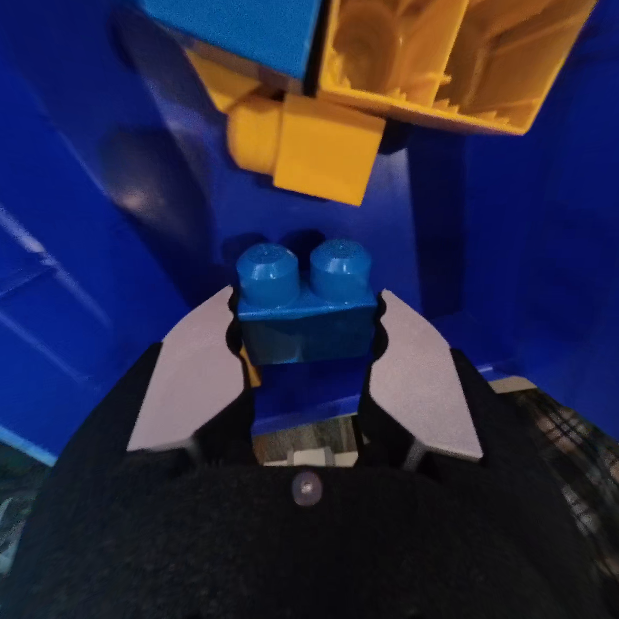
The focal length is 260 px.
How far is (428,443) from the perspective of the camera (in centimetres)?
6.1

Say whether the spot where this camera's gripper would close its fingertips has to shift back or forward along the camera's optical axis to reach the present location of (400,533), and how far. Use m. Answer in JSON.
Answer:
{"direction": "back", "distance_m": 0.100}

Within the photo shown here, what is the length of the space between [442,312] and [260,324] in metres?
0.139

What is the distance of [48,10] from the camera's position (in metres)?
0.100

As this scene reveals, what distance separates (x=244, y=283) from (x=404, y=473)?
0.085 metres

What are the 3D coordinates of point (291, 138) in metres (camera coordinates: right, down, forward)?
(-0.007, -0.065, 0.099)

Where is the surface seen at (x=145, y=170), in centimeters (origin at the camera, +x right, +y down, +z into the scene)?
(-8.3, -7.0, 13.1)

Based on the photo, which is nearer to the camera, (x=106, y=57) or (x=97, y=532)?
(x=97, y=532)

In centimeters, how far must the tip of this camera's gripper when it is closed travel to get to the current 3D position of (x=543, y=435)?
39.8

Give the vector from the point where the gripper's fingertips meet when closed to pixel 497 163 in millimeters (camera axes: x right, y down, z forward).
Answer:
(83, -54, -30)

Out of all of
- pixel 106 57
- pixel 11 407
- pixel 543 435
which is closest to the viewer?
pixel 11 407

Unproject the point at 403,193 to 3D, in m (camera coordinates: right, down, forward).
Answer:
(0.051, -0.063, 0.141)

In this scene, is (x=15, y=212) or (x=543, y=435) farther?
(x=543, y=435)

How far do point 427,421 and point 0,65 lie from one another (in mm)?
202

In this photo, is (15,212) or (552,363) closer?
(15,212)

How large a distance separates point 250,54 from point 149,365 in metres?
0.088

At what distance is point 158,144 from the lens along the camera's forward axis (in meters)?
0.125

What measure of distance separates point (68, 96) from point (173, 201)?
55 mm

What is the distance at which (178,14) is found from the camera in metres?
0.059

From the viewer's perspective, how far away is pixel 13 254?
0.095 m

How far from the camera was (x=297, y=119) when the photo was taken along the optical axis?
3.78 inches

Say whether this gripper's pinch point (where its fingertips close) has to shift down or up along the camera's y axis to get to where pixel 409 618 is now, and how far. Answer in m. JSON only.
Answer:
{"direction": "down", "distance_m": 0.053}

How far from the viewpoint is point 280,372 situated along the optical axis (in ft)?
0.659

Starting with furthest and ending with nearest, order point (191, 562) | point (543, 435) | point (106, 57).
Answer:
point (543, 435)
point (106, 57)
point (191, 562)

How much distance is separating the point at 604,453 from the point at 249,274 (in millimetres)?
431

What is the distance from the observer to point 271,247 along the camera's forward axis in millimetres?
114

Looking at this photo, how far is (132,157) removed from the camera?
127 mm
